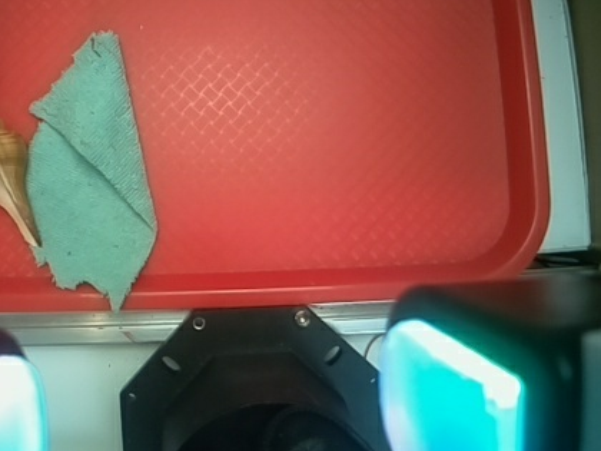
Compute the depth of pixel [59, 100] in camera coordinates. Report lengths in inches. A rough figure will do.
10 inches

Compute the depth of pixel [75, 181] in camera coordinates. Report lengths in inches. A rough figure will do.
10 inches

Compute the depth of pixel [467, 235] in camera coordinates. Report lengths in inches. A rough figure will do.
12 inches

Compute the depth of pixel [45, 251] in camera coordinates. Report lengths in inches. A rough figure will do.
10 inches

Compute the depth of pixel [43, 352] in camera coordinates. Report lengths in inches. A rough figure will do.
10 inches

